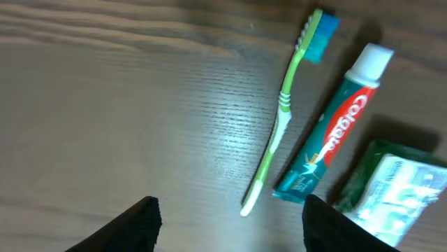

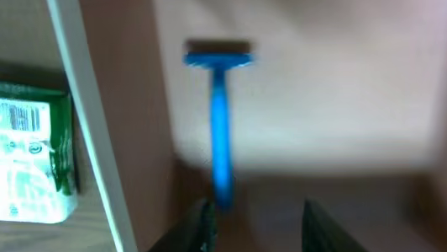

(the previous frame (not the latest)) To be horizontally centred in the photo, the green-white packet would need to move left.
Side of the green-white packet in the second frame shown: left.
